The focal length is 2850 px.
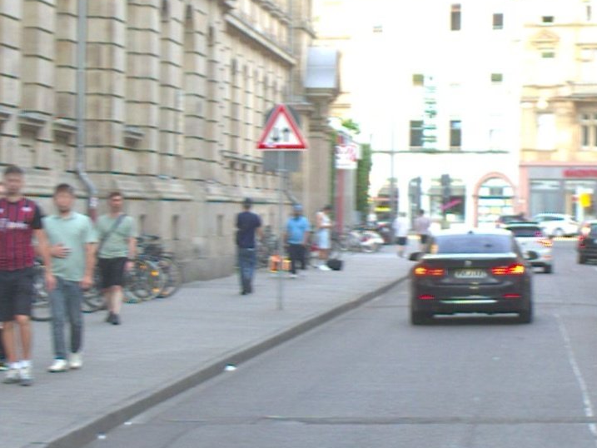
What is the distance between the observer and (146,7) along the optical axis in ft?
172

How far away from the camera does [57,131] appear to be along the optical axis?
4687cm

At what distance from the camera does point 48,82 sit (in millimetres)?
47326

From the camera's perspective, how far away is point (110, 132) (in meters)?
51.6

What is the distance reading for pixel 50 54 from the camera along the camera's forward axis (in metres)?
47.3
